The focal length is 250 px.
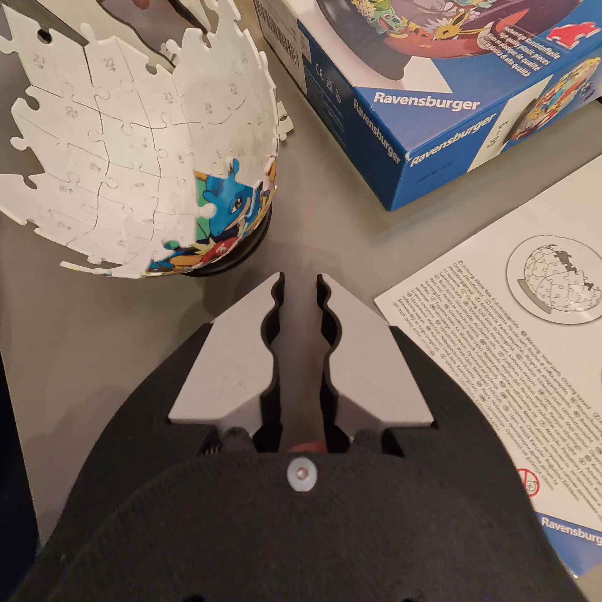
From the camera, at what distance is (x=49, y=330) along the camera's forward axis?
0.175 m

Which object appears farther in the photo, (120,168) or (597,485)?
(120,168)

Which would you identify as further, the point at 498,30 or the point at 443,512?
the point at 498,30

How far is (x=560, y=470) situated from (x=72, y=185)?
0.940 feet

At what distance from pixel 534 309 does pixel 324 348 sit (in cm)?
11.5

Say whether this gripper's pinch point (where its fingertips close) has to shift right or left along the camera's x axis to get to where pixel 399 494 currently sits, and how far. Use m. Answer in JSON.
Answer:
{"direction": "right", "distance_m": 0.018}

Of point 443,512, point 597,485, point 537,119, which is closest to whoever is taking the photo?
point 443,512

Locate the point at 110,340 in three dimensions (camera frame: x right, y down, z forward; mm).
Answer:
(-126, 26, 167)

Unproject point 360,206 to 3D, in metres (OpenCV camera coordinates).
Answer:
(0.038, -0.061, 0.163)

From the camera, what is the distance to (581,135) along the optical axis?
0.152 meters

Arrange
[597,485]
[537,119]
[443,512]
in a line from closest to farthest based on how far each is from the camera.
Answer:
1. [443,512]
2. [597,485]
3. [537,119]

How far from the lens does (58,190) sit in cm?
13.4

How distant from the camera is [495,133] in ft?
0.427

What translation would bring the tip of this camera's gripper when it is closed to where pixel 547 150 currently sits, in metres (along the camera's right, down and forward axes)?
(0.149, -0.076, 0.000)

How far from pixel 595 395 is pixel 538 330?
37 millimetres

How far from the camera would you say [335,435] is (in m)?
0.135

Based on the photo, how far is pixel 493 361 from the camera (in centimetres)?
13.3

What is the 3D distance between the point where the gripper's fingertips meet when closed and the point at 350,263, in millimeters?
31

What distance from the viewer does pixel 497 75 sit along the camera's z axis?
113mm

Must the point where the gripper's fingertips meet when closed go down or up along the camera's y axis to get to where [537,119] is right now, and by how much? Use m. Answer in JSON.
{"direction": "up", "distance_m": 0.085}

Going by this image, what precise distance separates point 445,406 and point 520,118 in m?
0.155

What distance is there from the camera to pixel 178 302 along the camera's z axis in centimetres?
16.6

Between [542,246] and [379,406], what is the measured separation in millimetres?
149

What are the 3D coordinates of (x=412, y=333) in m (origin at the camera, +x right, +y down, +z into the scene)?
(0.063, 0.018, 0.142)

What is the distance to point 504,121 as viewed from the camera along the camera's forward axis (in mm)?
124

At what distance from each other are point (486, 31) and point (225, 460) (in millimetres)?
201
